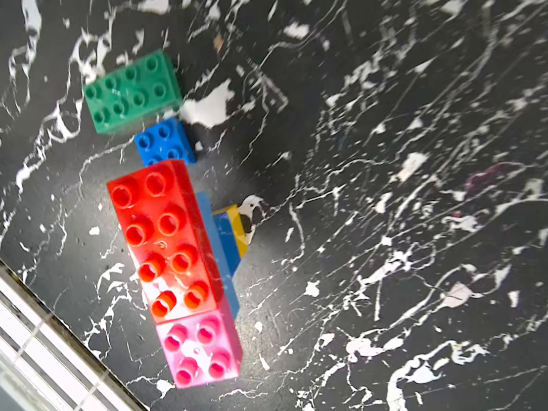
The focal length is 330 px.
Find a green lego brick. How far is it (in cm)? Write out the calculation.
Location: (136, 92)
Edge pixels: (89, 108), (175, 75)
Size in the image = √((175 − 89)² + (108 − 75)²) = 92 px
Actual size ≈ 6.7 cm
Depth = focal length × actual size / size in the image = 330 × 6.7 / 92 = 24.0 cm
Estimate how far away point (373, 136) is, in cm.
22.6
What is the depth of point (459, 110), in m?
0.214
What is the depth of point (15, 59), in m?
0.261
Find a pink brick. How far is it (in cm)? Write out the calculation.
Location: (199, 339)
Edge pixels: (192, 315), (214, 381)
Size in the image = √((214 − 192)² + (381 − 315)²) = 70 px
Actual size ≈ 3.0 cm
Depth = focal length × actual size / size in the image = 330 × 3.0 / 70 = 14.1 cm
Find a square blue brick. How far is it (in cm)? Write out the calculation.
Location: (162, 141)
Edge pixels: (141, 157), (187, 138)
Size in the image = √((187 − 141)² + (157 − 138)²) = 50 px
Actual size ≈ 3.6 cm
Depth = focal length × actual size / size in the image = 330 × 3.6 / 50 = 23.8 cm
